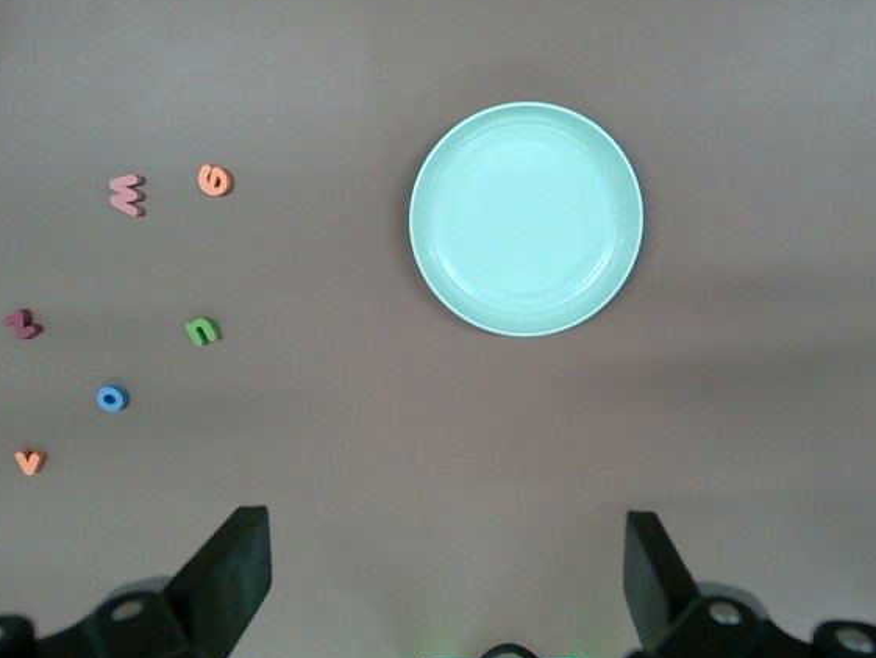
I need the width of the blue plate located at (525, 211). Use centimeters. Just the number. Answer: 19.8
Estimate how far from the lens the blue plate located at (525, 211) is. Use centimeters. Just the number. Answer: 53.1
